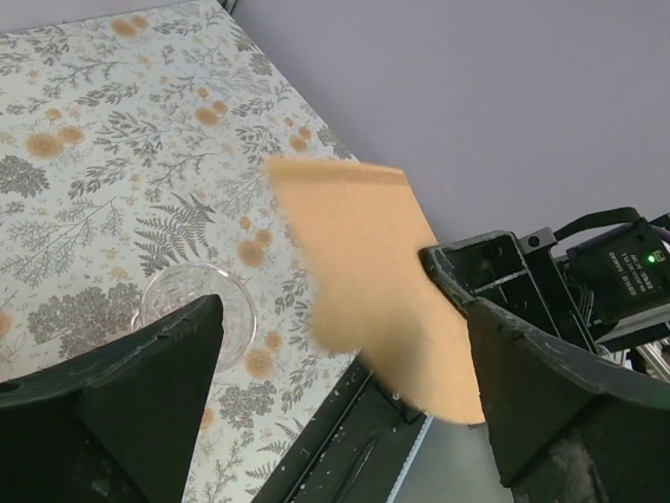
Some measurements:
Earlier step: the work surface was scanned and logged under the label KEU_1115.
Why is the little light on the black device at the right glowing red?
The little light on that device is green, not red.
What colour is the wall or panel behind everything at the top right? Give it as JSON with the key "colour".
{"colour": "grey"}
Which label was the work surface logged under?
KEU_1115
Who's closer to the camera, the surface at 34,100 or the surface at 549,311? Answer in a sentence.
Looking at the surface at 34,100 and the surface at 549,311, the camera sits closer to the surface at 549,311.
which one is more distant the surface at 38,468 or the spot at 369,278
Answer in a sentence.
Comparing how far the surface at 38,468 and the spot at 369,278 are from the camera, the farther is the spot at 369,278.
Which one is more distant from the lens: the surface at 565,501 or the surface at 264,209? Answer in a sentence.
Measured from the camera, the farther of the surface at 565,501 and the surface at 264,209 is the surface at 264,209.
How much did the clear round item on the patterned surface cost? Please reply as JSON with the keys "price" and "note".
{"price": null, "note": "The photo can't show what it cost."}
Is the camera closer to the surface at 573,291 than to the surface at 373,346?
no
